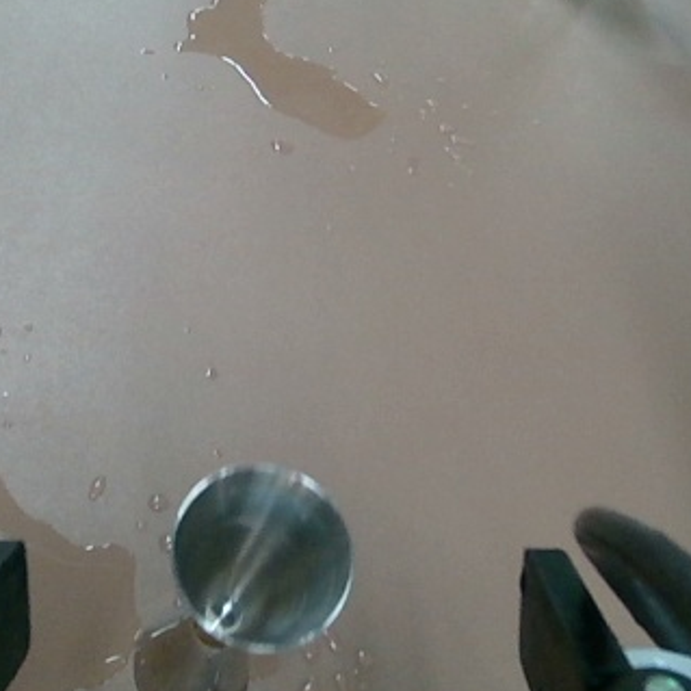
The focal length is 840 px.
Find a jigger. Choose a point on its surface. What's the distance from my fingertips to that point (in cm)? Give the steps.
Where the fingertips would meet: pixel (274, 591), depth ≈ 16.4 cm
Jigger: pixel (261, 540), depth ≈ 23.2 cm
Forward = object depth - fingertip depth = 23.2 - 16.4 = 6.8 cm
Right of the fingertips ≈ -0.8 cm
Down from the fingertips ≈ 1.2 cm
Total distance = √(forward² + right² + down²) = √(6.8² + (-0.8)² + 1.2²) = 7.0 cm
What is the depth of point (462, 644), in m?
0.335
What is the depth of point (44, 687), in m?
0.285
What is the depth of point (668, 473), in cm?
41.7
